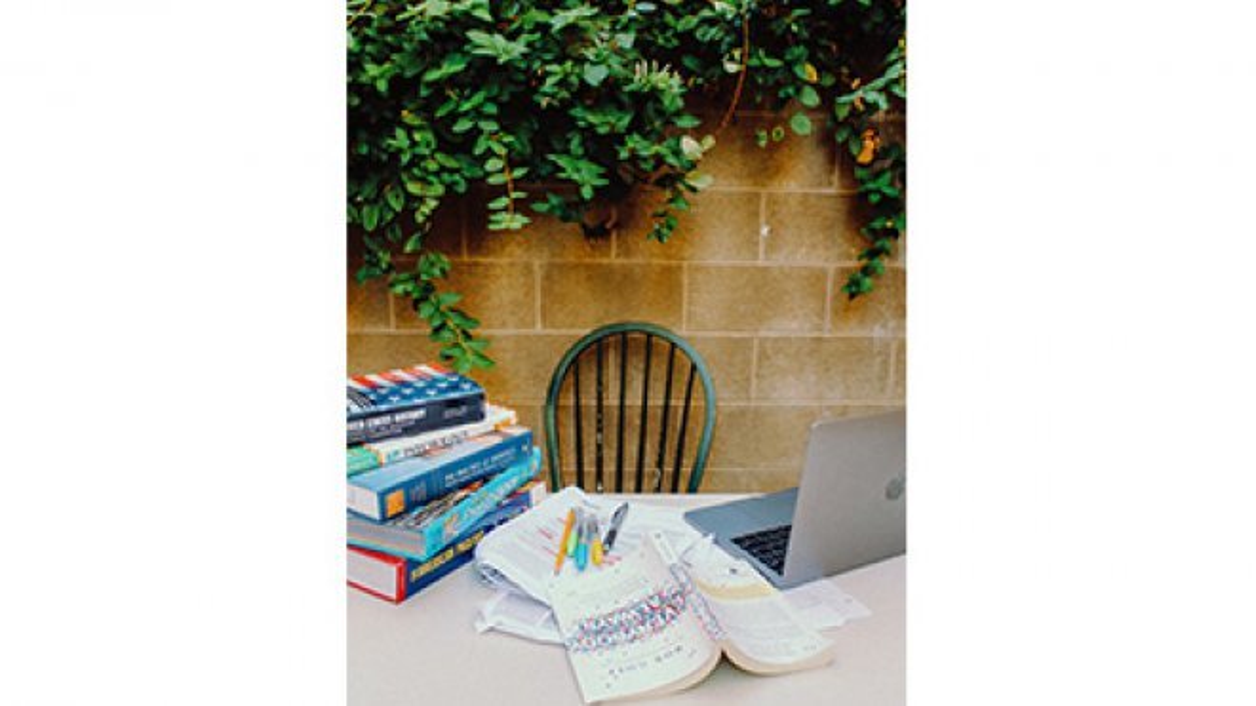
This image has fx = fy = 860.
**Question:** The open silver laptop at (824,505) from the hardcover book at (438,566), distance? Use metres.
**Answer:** The distance is about 0.43 m.

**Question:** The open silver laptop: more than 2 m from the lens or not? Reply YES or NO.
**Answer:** NO

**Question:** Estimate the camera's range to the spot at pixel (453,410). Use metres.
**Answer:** 1.07 m from the camera.

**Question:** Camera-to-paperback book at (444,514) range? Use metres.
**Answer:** It's roughly 0.96 m from the lens.

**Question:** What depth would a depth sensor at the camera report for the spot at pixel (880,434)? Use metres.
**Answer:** It's roughly 0.93 m from the lens.

